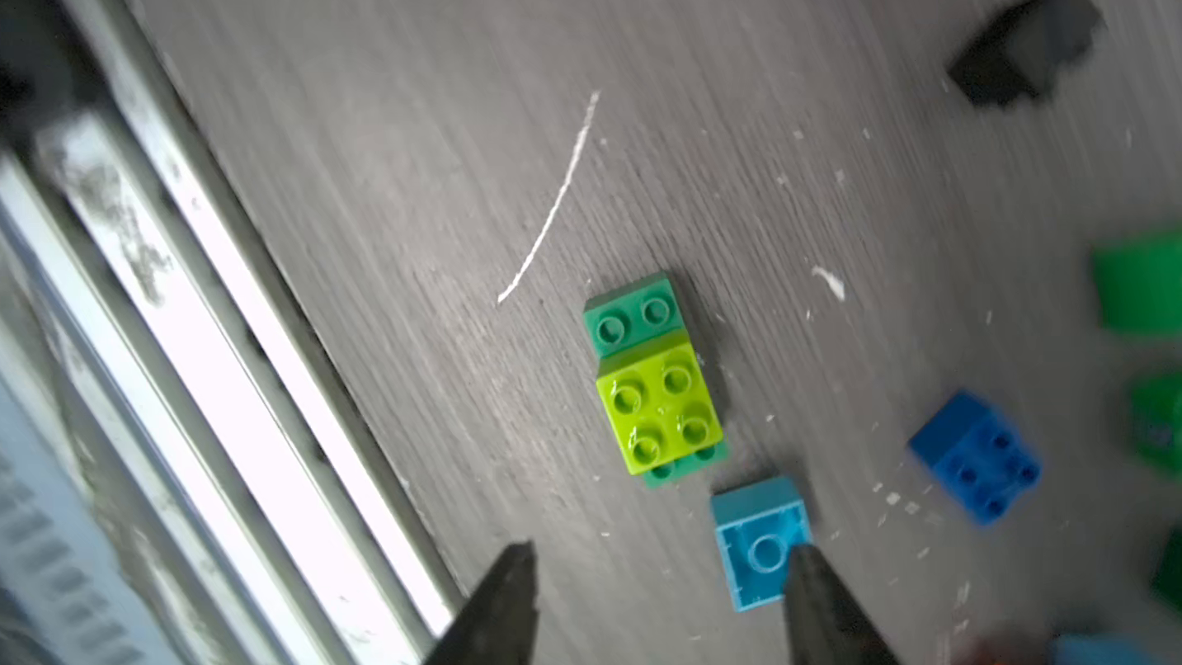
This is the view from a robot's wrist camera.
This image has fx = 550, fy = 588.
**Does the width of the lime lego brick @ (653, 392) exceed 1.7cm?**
Yep.

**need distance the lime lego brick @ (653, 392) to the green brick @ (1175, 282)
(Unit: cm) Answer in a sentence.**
My estimate is 19.2cm.

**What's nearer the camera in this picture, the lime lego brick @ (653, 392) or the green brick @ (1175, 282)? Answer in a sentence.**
The lime lego brick is the nearer one.

